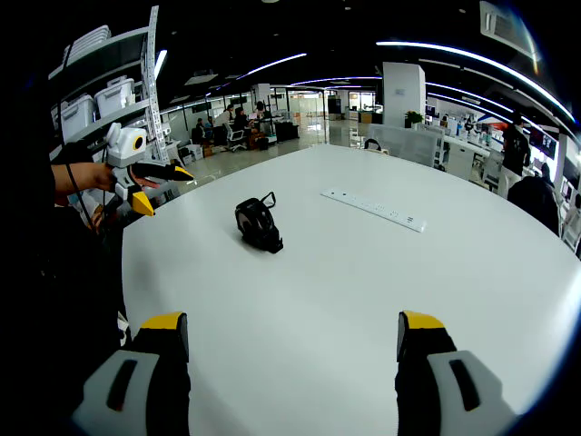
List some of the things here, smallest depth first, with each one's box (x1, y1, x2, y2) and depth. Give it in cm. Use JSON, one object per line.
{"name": "black tape measure", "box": [235, 192, 283, 253], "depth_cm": 34.0}
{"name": "white power strip", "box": [321, 188, 427, 233], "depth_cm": 38.3}
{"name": "office chair", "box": [369, 124, 441, 168], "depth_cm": 82.3}
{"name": "green potted plant", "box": [406, 111, 424, 129], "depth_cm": 247.9}
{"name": "office chair", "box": [223, 123, 247, 152], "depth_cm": 429.7}

